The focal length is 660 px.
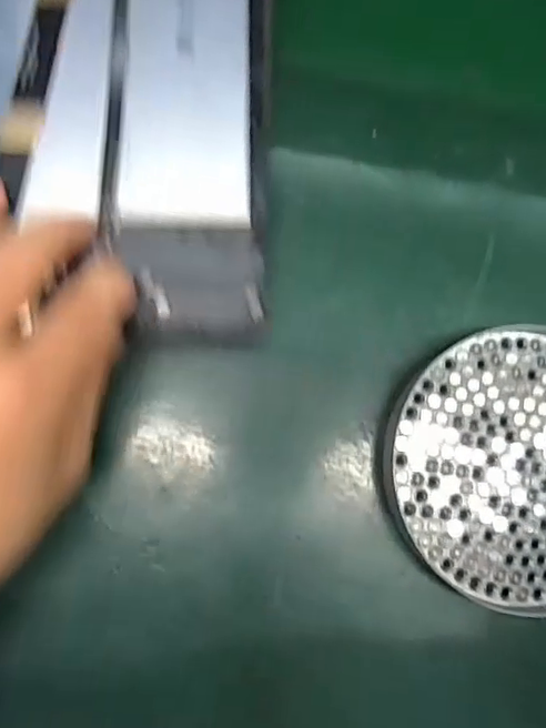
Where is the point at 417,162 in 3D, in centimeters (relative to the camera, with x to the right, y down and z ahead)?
(6.5, -9.1, 29.4)

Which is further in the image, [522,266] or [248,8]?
[522,266]

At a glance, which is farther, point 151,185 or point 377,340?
point 377,340

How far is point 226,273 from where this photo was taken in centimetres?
26.1

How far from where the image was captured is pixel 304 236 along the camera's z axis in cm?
28.3

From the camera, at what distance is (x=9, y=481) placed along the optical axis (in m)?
0.201

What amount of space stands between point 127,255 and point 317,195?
0.276 ft

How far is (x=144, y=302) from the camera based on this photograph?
258mm

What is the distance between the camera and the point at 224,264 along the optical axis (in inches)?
10.31

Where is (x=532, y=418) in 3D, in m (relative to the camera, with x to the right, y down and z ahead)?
(0.110, 0.023, 0.277)

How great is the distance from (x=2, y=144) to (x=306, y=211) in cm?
12.3

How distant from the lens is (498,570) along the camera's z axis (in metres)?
0.269

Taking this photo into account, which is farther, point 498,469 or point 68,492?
point 498,469

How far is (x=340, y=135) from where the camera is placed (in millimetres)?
289

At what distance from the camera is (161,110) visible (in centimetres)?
26.7

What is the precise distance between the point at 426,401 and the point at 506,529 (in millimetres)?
62

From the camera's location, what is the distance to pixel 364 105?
0.292m

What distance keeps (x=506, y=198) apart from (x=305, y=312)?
0.107 m

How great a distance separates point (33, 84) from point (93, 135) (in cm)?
3.2

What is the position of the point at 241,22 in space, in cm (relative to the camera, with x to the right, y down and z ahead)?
(-1.3, -14.1, 27.1)

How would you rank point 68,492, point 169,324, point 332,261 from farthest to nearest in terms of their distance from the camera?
point 332,261, point 169,324, point 68,492

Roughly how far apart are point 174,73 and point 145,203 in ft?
0.186

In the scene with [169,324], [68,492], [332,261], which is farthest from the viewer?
[332,261]
